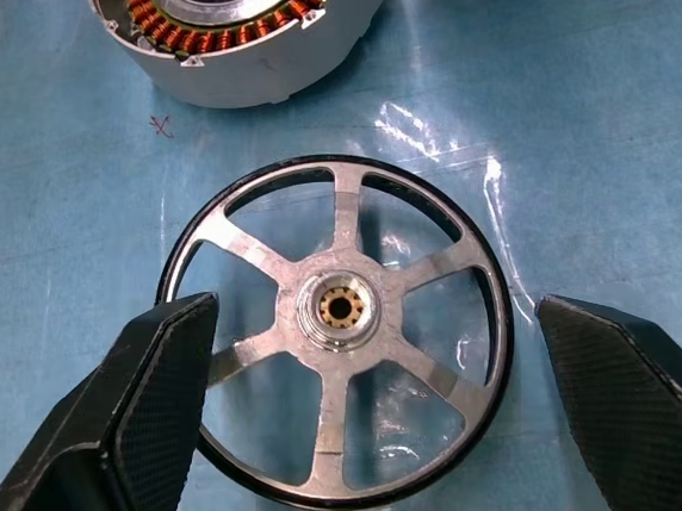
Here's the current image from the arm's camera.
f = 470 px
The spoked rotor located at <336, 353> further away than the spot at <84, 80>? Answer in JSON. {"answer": false}
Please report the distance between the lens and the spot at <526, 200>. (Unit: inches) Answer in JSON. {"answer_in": 5.1}
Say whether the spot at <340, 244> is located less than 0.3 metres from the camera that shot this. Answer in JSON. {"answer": true}
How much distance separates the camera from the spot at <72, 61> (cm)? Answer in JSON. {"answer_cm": 18.1}
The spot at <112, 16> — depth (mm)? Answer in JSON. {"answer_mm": 140}
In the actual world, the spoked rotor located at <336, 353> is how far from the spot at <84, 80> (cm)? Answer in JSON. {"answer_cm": 15.3}
